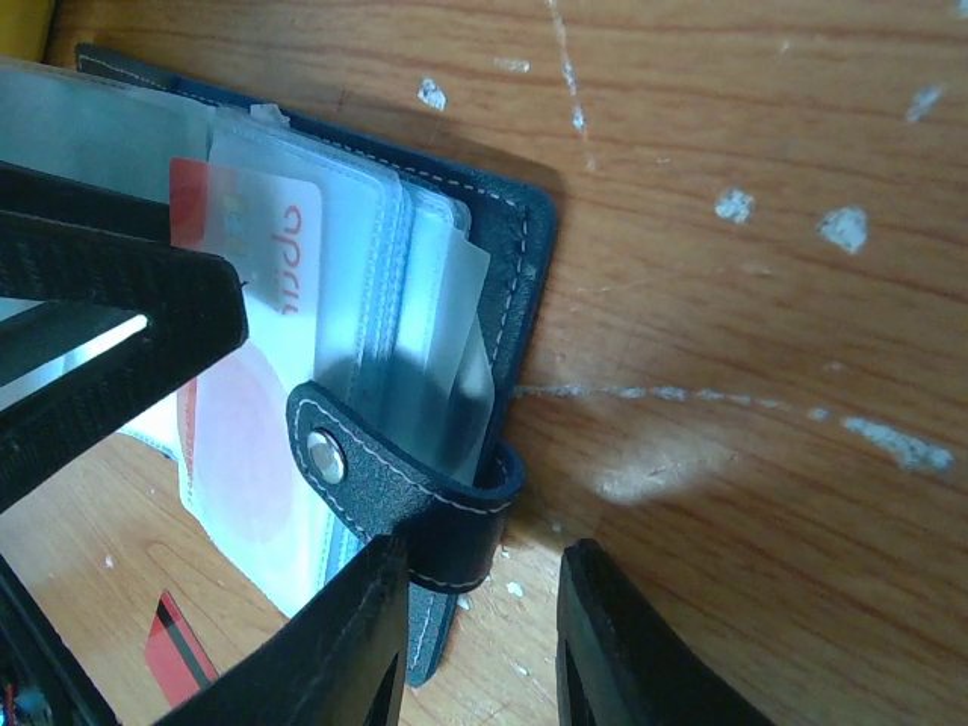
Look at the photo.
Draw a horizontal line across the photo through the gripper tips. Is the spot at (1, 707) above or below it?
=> Below
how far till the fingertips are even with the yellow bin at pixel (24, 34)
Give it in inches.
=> 5 inches
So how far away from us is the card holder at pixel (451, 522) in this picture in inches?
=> 3 inches
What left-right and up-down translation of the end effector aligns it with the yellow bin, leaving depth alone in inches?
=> Left: 5 inches and up: 3 inches
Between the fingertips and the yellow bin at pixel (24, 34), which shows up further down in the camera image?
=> The fingertips
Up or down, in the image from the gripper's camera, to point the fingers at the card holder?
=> Up
